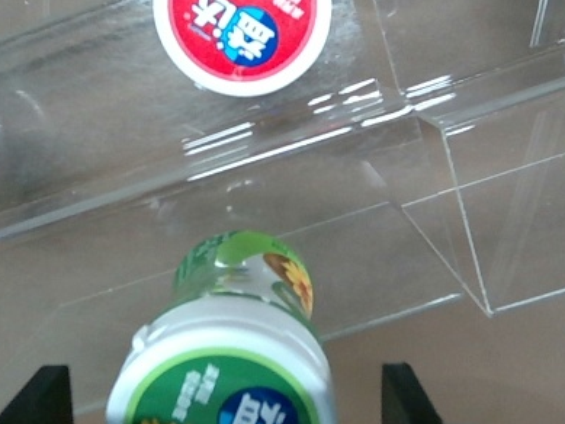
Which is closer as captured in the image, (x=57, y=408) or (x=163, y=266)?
(x=57, y=408)

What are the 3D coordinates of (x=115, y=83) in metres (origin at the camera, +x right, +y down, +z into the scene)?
(-0.101, -0.078, 0.333)

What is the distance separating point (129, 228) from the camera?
0.688 feet

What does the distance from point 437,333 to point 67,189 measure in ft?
0.85

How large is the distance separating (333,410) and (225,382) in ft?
0.09

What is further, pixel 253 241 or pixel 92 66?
pixel 92 66

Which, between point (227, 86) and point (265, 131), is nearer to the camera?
point (227, 86)

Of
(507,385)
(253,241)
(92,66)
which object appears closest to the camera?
(253,241)

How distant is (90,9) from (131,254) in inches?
7.29

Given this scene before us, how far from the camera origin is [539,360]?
1.263ft

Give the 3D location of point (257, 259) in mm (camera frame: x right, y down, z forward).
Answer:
(-8, 15, 180)

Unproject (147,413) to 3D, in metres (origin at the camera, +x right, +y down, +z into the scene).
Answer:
(-0.031, 0.046, 0.130)

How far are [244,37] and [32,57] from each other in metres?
0.22

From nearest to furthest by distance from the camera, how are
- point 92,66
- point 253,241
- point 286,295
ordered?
1. point 286,295
2. point 253,241
3. point 92,66

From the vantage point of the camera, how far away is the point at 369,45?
33.1cm

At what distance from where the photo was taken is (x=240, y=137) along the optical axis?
1.117ft

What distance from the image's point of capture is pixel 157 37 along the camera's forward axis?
12.85 inches

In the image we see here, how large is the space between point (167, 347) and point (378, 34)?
25.8 centimetres

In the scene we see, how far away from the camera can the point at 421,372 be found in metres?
0.39

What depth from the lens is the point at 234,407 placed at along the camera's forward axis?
0.425ft

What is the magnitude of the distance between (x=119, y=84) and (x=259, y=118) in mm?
87

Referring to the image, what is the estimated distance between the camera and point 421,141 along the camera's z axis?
0.20 m

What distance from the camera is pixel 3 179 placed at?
0.35 m
